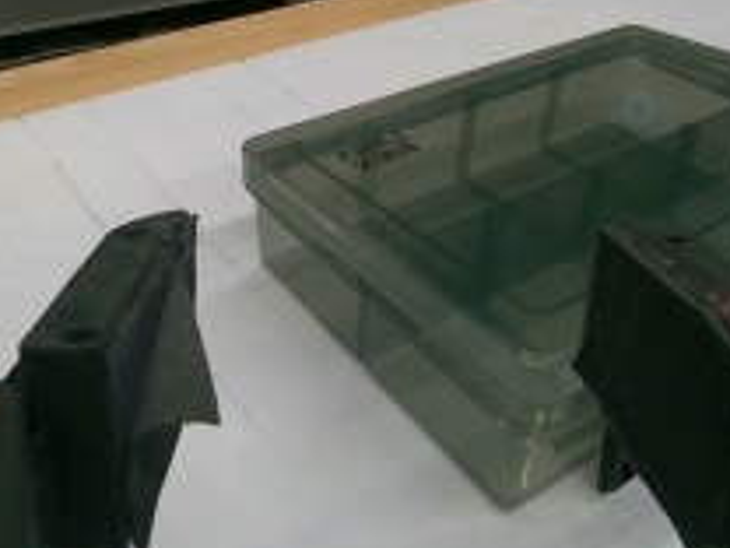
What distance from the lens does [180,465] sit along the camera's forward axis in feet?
0.668

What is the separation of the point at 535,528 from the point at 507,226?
0.091m

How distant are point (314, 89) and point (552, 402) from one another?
25.1cm

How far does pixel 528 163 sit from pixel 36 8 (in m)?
1.479

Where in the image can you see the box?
[591,219]

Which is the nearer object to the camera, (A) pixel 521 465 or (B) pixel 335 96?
(A) pixel 521 465

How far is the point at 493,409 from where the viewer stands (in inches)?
7.06

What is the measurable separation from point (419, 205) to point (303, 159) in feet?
0.225

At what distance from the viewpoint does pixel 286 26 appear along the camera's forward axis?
1.607 feet

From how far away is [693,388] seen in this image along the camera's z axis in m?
0.081

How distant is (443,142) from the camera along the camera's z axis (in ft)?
0.980

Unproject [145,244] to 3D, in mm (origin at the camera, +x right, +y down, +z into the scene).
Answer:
(-27, -4, 92)

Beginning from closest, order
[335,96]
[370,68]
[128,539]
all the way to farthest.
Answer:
[128,539] < [335,96] < [370,68]

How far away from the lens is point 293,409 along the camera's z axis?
22.1cm

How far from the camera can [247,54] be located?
455 mm

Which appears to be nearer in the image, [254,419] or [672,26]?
[254,419]

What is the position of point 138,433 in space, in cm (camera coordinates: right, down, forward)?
(-2.4, 1.7, 8.1)

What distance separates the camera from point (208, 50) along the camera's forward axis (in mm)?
458
